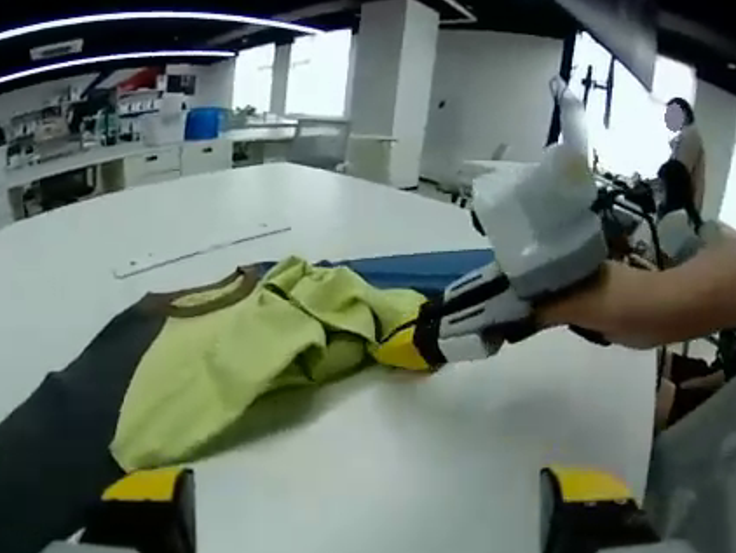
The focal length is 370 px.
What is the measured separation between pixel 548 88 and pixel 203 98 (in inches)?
237.55

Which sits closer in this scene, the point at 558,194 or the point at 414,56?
the point at 558,194

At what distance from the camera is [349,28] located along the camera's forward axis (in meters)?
5.027

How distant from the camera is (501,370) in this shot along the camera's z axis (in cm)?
31.2

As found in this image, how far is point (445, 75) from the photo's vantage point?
4.768 meters

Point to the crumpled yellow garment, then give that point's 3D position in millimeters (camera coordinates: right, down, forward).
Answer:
(246, 348), at (-92, 53, 266)

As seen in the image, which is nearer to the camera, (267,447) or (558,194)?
(558,194)

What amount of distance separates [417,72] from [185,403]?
484.6cm

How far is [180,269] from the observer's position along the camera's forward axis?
0.434 meters

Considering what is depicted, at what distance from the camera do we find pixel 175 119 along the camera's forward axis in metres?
2.130

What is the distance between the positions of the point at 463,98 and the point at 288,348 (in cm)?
534.7

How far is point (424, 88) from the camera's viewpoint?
14.343 feet

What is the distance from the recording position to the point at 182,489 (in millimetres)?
81

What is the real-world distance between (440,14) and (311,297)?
17.973 feet

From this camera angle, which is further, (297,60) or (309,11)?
(297,60)

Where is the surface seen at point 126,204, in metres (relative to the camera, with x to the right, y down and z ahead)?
(-0.555, -0.183, 0.712)

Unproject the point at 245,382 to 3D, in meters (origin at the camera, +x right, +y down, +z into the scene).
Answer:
(-0.085, 0.072, 0.238)

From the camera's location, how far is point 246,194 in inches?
31.41
